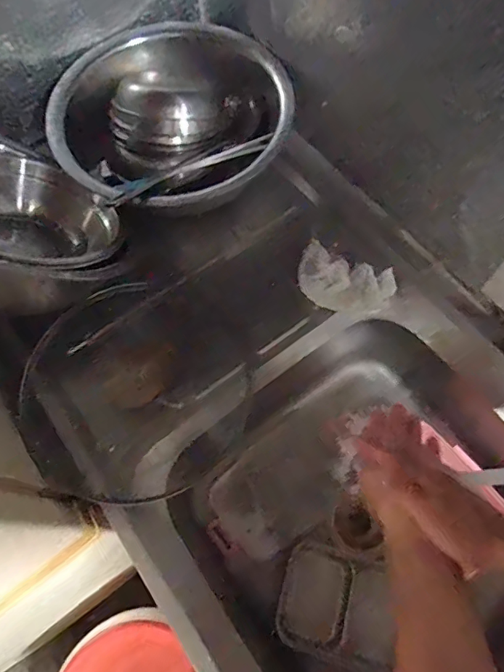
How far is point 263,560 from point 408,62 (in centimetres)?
65.7

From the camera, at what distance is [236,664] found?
497mm

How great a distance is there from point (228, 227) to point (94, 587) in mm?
1021

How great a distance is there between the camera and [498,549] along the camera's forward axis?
1.252ft

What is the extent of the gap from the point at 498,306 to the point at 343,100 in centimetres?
34.0

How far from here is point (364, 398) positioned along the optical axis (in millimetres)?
759

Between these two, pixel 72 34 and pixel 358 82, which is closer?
pixel 358 82

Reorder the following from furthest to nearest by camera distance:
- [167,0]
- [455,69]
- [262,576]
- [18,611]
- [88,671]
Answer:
1. [18,611]
2. [88,671]
3. [167,0]
4. [262,576]
5. [455,69]

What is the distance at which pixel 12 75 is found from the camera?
68.7 cm

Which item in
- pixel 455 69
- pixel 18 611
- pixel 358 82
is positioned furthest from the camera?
pixel 18 611

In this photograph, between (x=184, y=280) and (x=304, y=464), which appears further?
(x=304, y=464)

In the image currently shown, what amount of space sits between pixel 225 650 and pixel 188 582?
0.08 m

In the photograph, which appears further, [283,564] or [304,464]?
[304,464]

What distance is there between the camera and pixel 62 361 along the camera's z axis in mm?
608

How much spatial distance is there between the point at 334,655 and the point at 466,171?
0.62 m

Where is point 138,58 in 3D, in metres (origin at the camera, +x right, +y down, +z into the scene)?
(-0.166, -0.405, 0.688)

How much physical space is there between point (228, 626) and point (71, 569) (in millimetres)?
810

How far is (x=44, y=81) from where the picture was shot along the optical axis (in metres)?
0.71

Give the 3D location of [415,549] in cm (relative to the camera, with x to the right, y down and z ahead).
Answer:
(14.3, 18.6, 41.0)

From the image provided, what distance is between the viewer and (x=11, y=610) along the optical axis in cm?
104.3

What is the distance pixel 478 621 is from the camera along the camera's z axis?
0.38 meters

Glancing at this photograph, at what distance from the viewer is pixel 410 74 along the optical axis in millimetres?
519

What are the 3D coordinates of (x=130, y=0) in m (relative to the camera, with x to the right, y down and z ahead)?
(-0.183, -0.504, 0.707)
